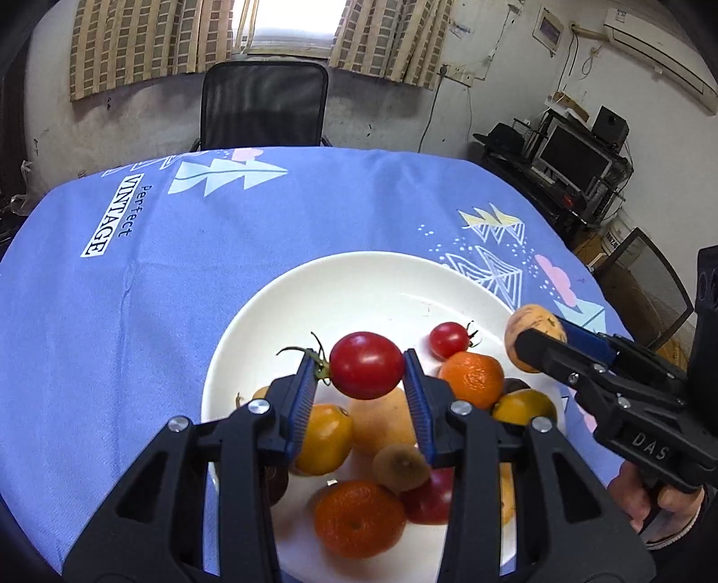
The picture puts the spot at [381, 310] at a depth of 22.1 cm.
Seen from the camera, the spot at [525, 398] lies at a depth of 12.7 cm.
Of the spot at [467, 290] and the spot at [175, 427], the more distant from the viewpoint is the spot at [467, 290].
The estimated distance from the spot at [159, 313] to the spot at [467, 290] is 26.2 cm.
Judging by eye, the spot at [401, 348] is 20.7 cm from the camera.
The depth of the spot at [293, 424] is 7.4 cm.
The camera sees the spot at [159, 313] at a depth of 17.6 cm.
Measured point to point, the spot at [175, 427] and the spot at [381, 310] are 17.8 cm apart.
